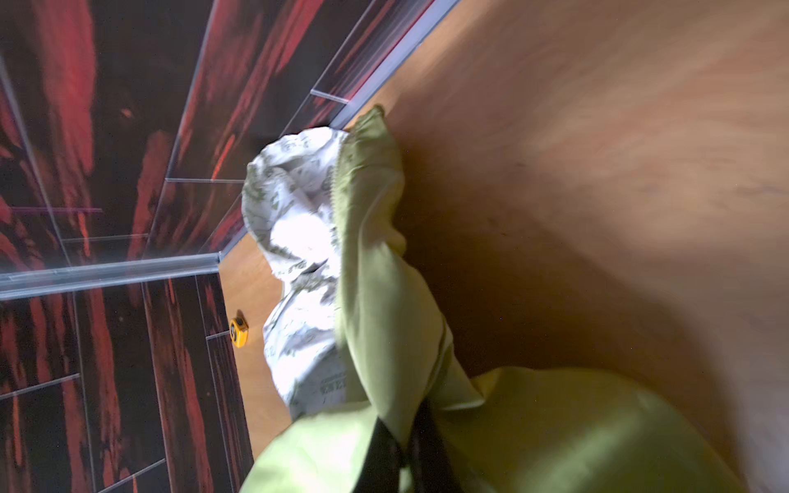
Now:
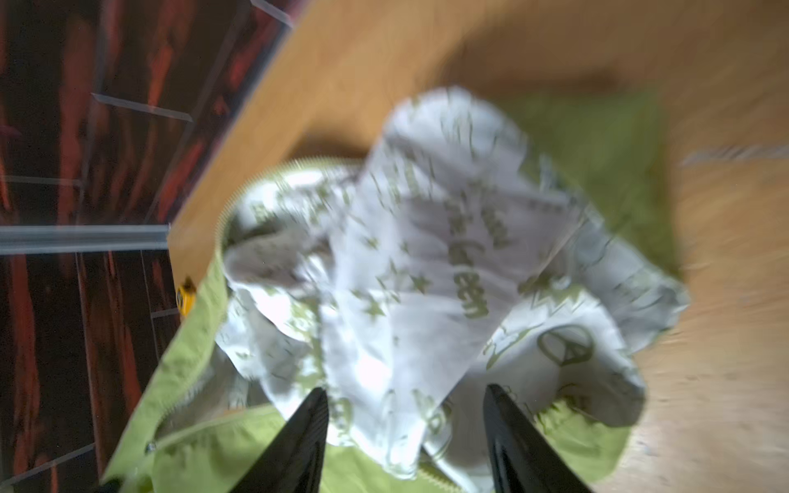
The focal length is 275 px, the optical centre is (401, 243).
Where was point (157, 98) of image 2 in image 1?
[219, 172]
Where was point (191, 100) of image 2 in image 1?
hidden
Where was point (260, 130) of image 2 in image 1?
hidden
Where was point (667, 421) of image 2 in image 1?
out of view
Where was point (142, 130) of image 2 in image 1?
[204, 194]
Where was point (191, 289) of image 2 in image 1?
[244, 325]
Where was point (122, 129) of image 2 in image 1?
[186, 197]
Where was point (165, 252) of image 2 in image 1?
[216, 276]
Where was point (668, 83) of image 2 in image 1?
out of view
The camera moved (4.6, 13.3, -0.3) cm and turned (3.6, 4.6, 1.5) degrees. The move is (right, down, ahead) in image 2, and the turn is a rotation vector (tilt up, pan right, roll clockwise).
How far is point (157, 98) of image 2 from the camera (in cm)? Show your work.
In image 1: (219, 172)
Lens distortion: small, but non-square pixels can throw off triangulation
Estimated depth ~ 40.9 cm
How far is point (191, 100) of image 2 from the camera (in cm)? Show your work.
In image 1: hidden, so can't triangulate
Estimated depth ~ 43.1 cm
